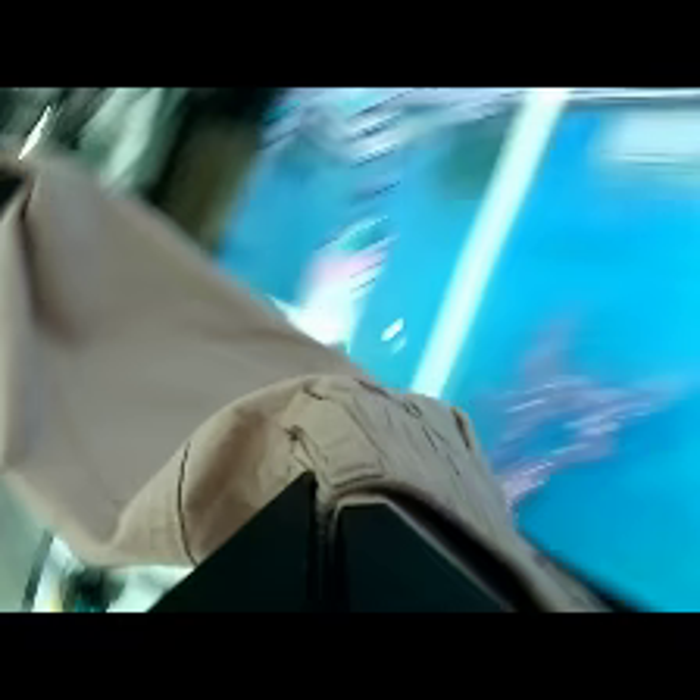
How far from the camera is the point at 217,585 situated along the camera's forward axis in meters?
0.132

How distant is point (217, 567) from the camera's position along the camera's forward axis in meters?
0.139
